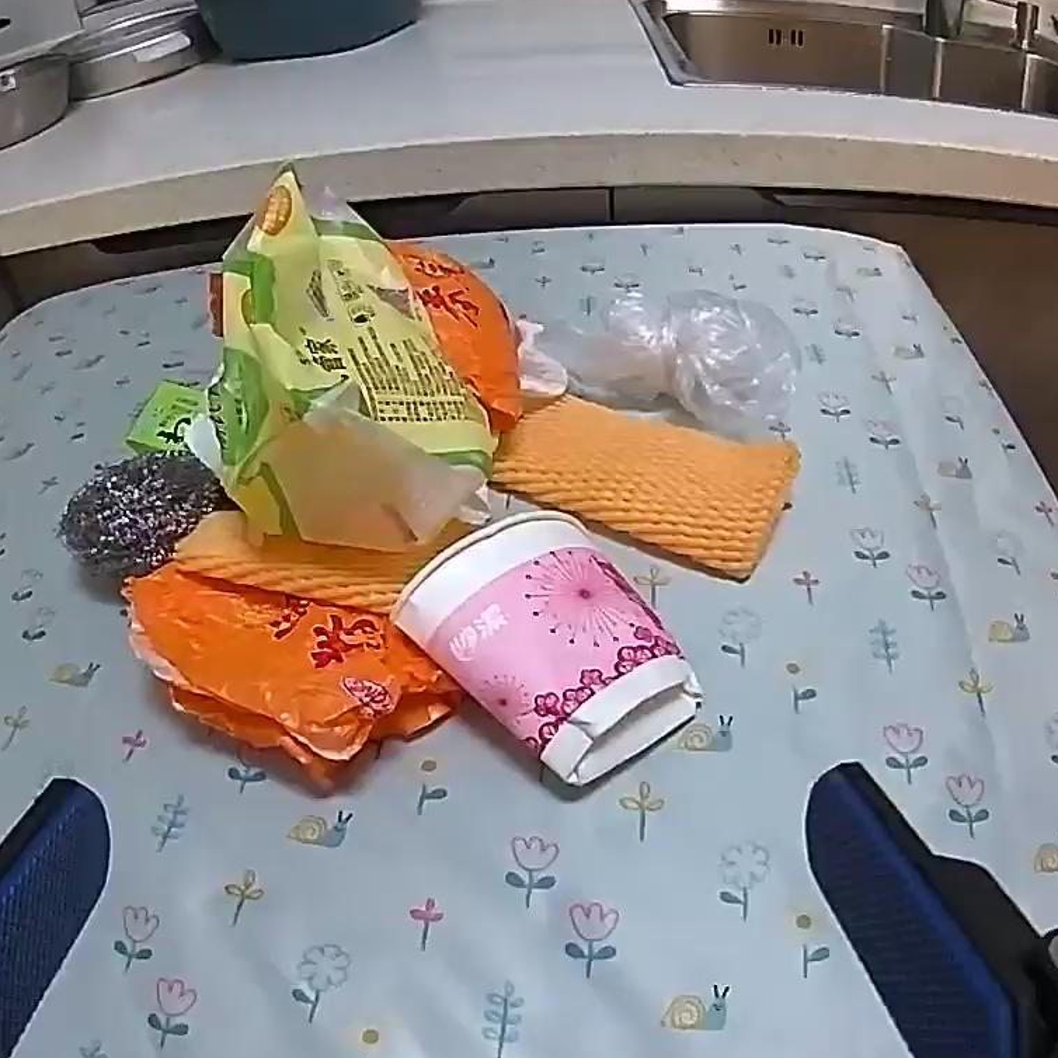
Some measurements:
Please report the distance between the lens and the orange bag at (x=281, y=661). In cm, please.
approx. 29.2cm
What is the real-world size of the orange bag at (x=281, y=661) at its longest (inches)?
approx. 4.7in
